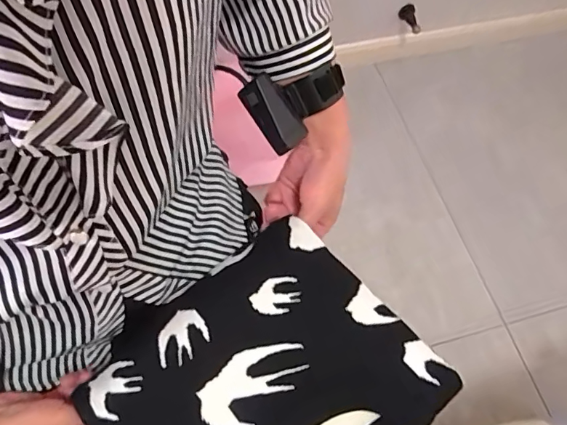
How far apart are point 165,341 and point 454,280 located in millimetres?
903

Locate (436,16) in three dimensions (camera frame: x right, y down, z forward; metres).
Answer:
(0.377, -0.485, 1.280)

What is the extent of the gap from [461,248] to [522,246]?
0.149 metres

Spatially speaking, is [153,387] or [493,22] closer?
[153,387]

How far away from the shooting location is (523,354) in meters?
1.071

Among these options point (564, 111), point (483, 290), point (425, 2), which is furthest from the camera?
point (564, 111)

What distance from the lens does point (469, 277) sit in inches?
44.89

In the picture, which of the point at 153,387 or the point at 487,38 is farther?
the point at 487,38

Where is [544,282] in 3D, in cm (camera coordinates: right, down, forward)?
(60.9, 17.1, 115.7)

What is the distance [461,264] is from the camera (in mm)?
1154

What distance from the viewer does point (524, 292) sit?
1.133 meters

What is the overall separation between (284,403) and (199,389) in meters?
0.122

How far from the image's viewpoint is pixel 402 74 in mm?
1436

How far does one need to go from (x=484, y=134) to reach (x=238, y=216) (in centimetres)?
104.2

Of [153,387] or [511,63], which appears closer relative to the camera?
[153,387]

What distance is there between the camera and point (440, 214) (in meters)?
1.205

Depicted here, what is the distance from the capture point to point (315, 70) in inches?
17.36

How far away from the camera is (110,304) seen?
0.374 m

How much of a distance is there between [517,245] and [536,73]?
563 mm

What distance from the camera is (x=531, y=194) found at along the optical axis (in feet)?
4.026

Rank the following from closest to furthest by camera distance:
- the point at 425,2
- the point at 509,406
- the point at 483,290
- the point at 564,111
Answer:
1. the point at 509,406
2. the point at 483,290
3. the point at 425,2
4. the point at 564,111

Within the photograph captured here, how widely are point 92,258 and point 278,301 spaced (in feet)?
0.546

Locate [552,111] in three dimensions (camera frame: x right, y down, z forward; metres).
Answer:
(0.727, -0.267, 1.391)
